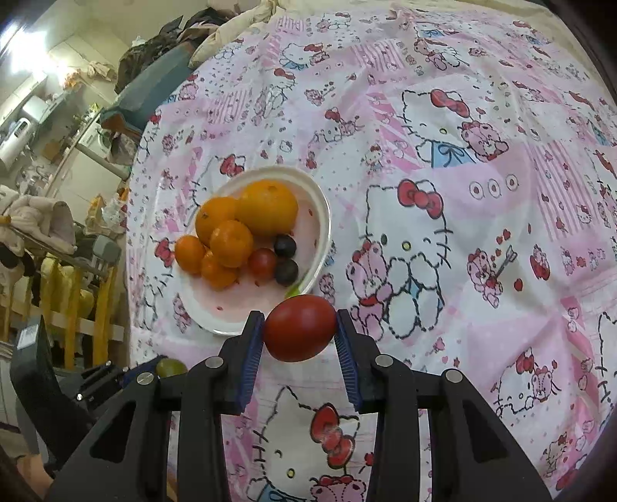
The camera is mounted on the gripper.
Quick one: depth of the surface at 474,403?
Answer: 5 centimeters
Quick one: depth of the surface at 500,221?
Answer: 15 centimeters
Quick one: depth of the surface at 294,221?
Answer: 24 centimeters
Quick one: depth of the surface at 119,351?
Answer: 107 centimeters
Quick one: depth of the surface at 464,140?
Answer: 18 centimeters
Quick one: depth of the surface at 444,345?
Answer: 14 centimeters
